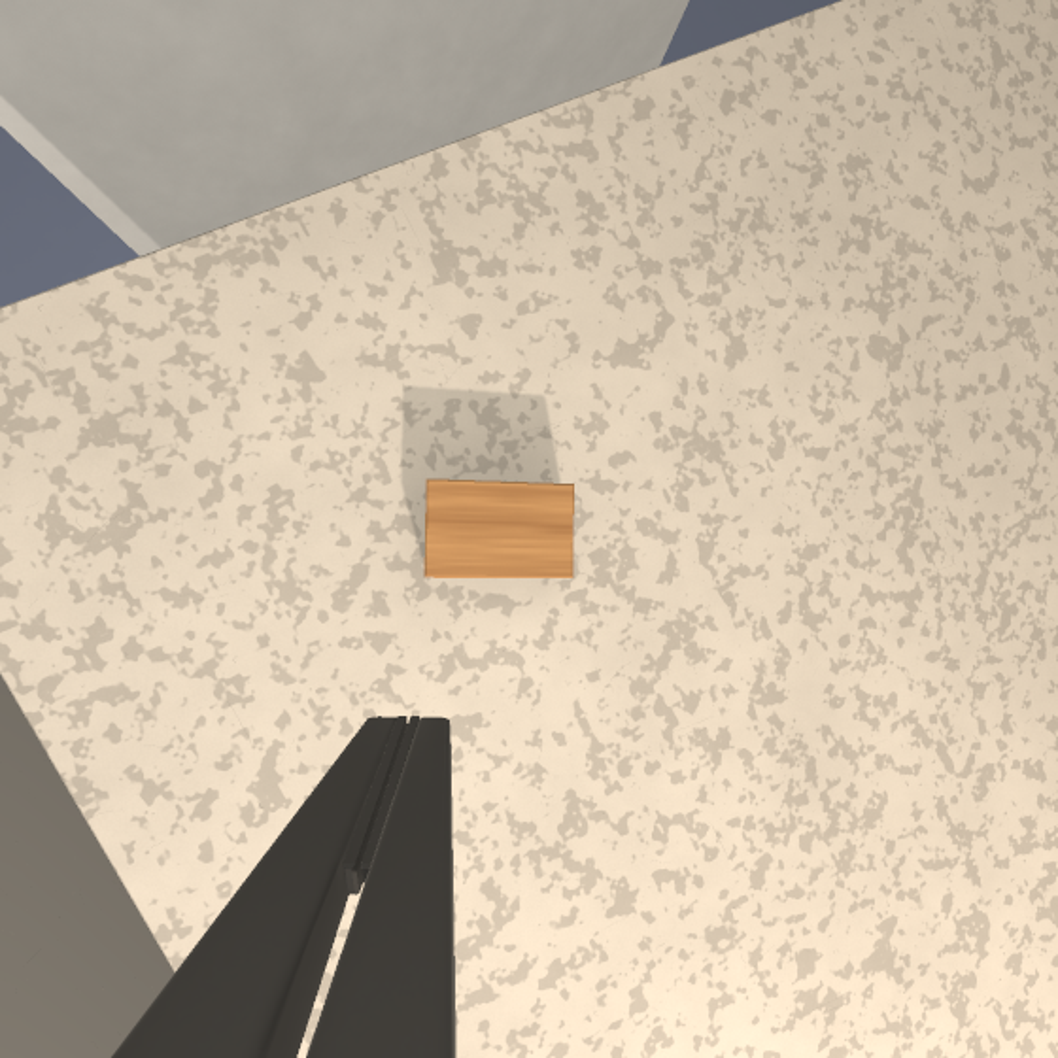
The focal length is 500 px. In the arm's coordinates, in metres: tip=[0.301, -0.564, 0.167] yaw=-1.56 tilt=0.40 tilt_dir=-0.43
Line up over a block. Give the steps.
Block: at (499, 529)
Where the gripper would land: (426, 630)
Offset right in the image: about 0.028 m
Offset up in the image: about 0.042 m
Image right, in the arm's axes = (cos(yaw), sin(yaw)) = (cos(-1.56), sin(-1.56)) = (0.011, -1.000)
Image up, in the arm's axes = (-sin(yaw), cos(yaw)) = (1.000, 0.011)
Move = offset right * image right + offset up * image up = 0.028 * (0.011, -1.000) + 0.042 * (1.000, 0.011) = (0.042, -0.028) m
Goal = tip + move = (0.301, -0.564) + (0.042, -0.028) = (0.343, -0.592) m
Distance to move = sqrt(0.042^2 + (-0.028)^2) = 0.050 m
Lined up before the move (within 0.02 m)? 0.050 >= 0.02, so no
